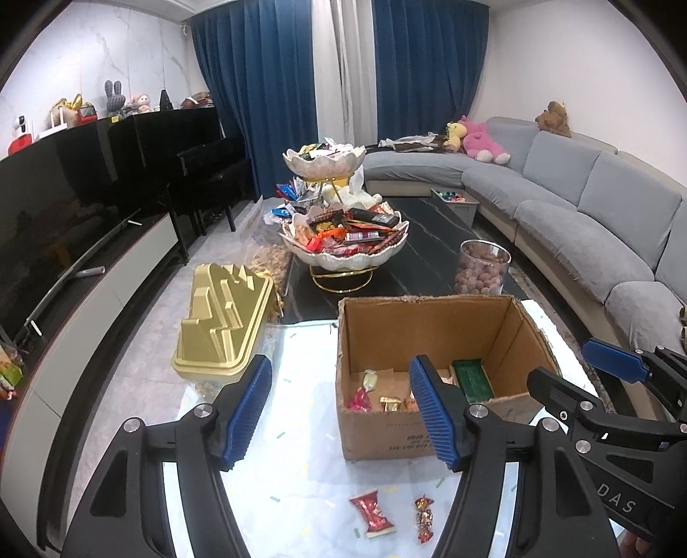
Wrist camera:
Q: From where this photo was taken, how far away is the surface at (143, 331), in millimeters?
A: 1076
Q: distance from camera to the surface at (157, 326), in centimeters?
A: 110.7
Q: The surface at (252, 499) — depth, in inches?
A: 9.5
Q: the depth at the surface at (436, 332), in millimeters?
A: 333
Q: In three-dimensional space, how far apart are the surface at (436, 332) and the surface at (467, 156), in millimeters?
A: 2281
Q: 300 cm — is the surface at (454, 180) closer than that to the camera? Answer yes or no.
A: Yes.
